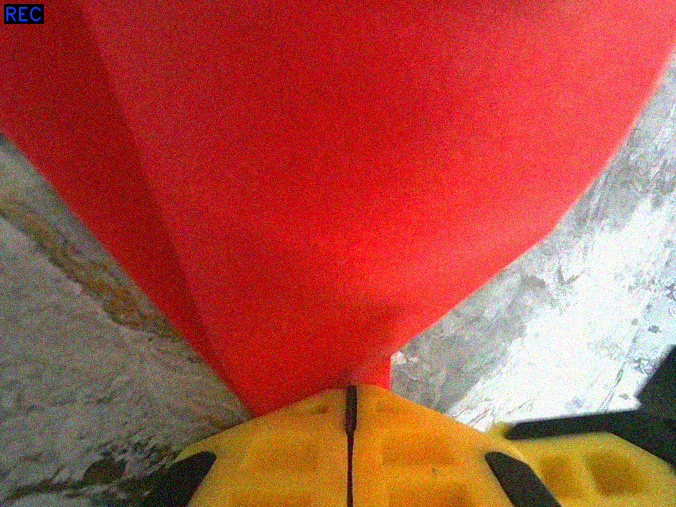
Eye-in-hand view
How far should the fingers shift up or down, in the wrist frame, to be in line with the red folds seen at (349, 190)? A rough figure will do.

5 cm up

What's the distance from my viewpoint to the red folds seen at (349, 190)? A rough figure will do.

7 cm

